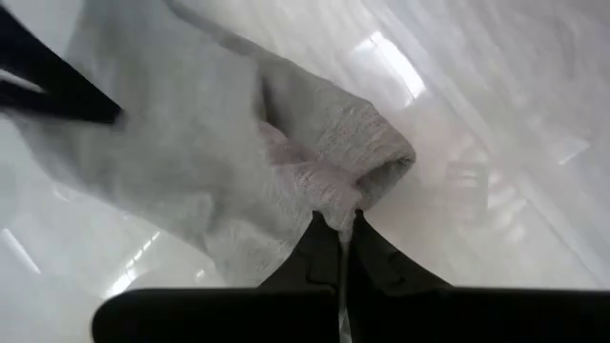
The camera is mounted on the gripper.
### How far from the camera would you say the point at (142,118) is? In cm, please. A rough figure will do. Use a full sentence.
The depth of the point at (142,118) is 17 centimetres.

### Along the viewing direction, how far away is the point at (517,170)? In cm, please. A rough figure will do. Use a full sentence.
The point at (517,170) appears at a camera distance of 15 centimetres.

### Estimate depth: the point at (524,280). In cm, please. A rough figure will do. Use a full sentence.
From where the picture was taken, the point at (524,280) is about 15 centimetres away.

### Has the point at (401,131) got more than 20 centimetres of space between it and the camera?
nope

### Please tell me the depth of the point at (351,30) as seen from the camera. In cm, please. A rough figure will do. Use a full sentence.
In this image, the depth of the point at (351,30) is roughly 16 centimetres.

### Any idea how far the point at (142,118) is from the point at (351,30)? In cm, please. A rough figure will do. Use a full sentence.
Between the point at (142,118) and the point at (351,30), the distance is 12 centimetres.

